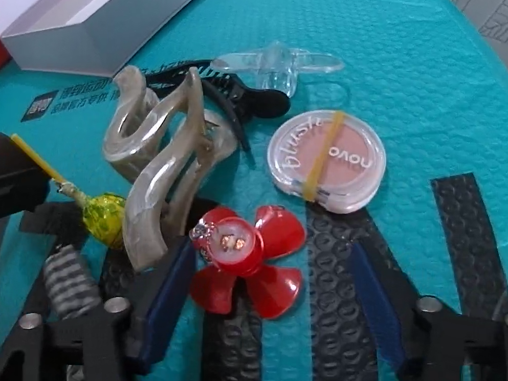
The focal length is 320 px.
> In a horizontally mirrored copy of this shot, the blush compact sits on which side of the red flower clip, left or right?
left
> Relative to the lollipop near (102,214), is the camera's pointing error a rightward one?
yes
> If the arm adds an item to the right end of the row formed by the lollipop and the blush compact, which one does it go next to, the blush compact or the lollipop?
the blush compact
